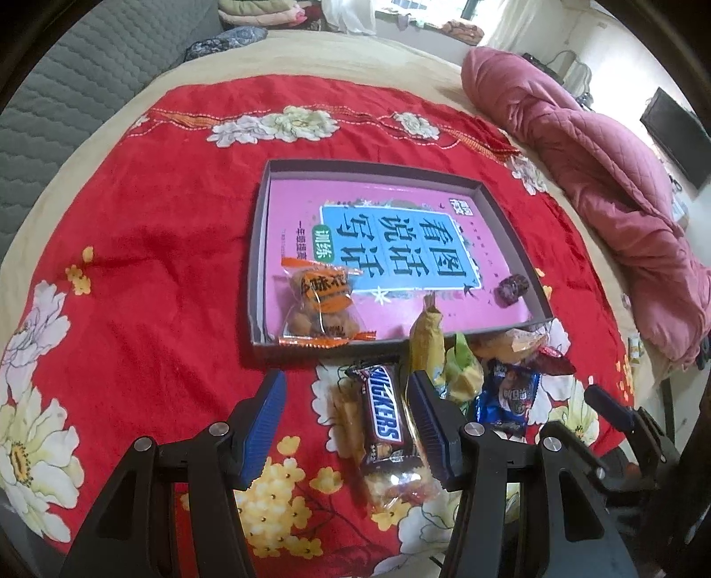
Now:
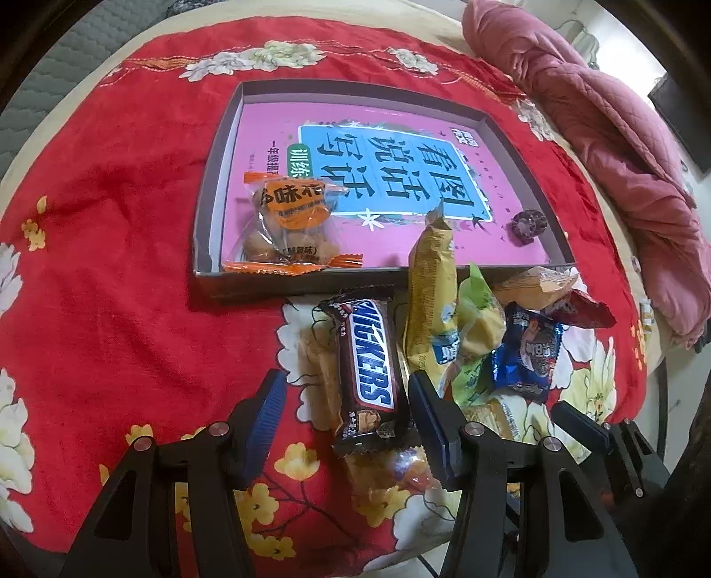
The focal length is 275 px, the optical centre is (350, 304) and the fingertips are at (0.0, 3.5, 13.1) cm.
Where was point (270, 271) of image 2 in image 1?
[311, 345]
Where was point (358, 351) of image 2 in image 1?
[375, 404]
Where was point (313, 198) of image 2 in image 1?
[339, 288]
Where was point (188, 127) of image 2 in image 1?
[224, 200]
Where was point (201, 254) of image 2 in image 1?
[254, 327]
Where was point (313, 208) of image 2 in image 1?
[340, 296]
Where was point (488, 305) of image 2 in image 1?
[470, 363]
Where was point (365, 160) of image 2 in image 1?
[376, 241]
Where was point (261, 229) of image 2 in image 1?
[303, 312]
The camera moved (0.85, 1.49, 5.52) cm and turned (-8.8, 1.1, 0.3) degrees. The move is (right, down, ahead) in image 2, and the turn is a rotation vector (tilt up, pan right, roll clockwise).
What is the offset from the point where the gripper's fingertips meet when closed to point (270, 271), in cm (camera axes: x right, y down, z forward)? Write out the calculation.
Same point in image 1: (311, 345)
Lens distortion: small
Corrected for the turn = (311, 345) rotated by (8.8, -1.1, -0.3) degrees = (306, 303)
Disparity in x = 306 - 270 = 36 px
Pixels from centre = 306 - 350 = -44 px
Depth = (focal length * move right - pixels from centre * move ahead) / disparity = (275 * 0.85 - (-44) * 5.52) / 36 = (233.75 - (-242.88)) / 36 = 476.63 / 36 = 13.2 cm
Right of the camera = (x - centre x) * depth / focal length = (270 - 350) * 13.2 / 275 = -3.8 cm
Down from the camera = (y - centre y) * depth / focal length = (271 - 304) * 13.2 / 275 = -1.6 cm
Offset = (right, down, depth) - fingertips = (-3.8, -1.6, 13.2) - (0.0, 3.5, 13.1) = (-3.8, -5.1, 0.1) cm
Between the fingers? no
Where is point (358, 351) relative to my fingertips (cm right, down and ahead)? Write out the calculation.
Same point in image 1: (375, 404)
Lens distortion: too large to triangulate
Estimated depth: about 12.0 cm
Right of the camera = (x - centre x) * depth / focal length = (358 - 350) * 12.0 / 275 = 0.3 cm
Down from the camera = (y - centre y) * depth / focal length = (351 - 304) * 12.0 / 275 = 2.1 cm
Offset = (right, down, depth) - fingertips = (0.3, 2.1, 12.0) - (0.0, 3.5, 13.1) = (0.3, -1.4, -1.1) cm
Between the fingers? maybe
